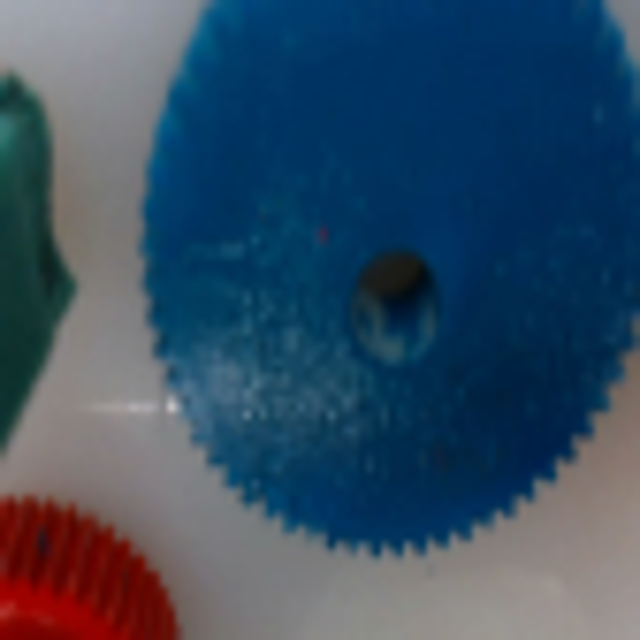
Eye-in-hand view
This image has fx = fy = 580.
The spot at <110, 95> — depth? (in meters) 0.214
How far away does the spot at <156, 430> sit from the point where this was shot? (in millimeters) 268
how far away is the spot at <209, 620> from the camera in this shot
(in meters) 0.312
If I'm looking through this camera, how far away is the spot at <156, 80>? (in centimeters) 21.1
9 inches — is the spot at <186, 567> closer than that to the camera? no
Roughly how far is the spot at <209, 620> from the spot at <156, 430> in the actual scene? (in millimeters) 132
